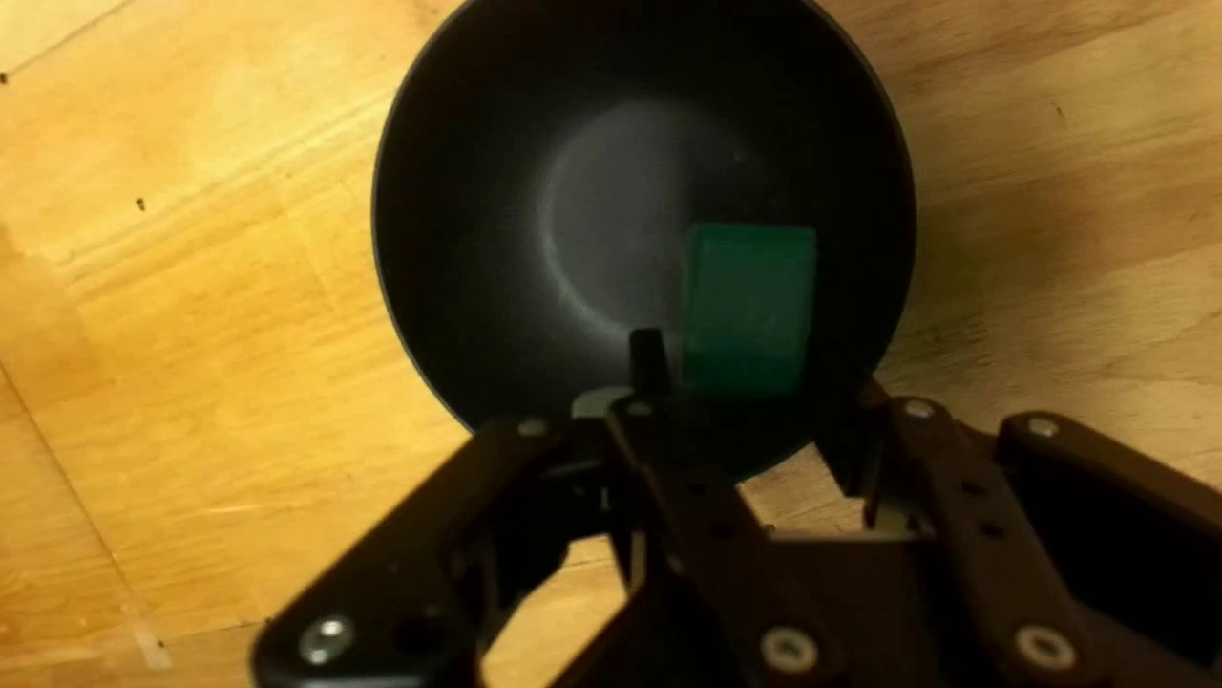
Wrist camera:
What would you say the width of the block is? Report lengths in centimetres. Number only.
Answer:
3.0
